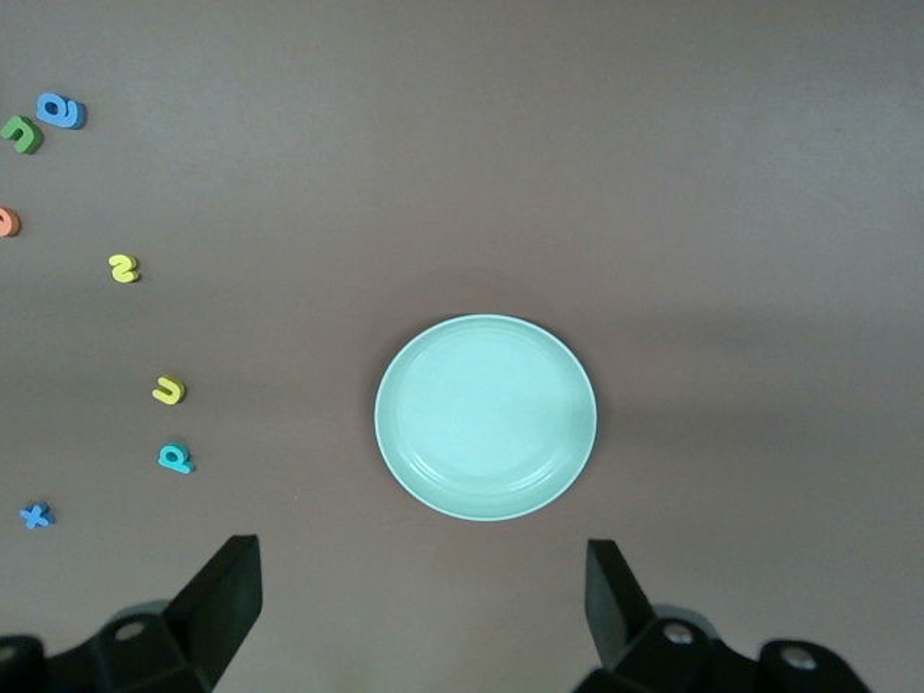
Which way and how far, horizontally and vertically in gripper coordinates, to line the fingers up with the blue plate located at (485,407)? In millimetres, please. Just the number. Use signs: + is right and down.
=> 33, 36
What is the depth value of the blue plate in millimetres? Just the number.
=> 517
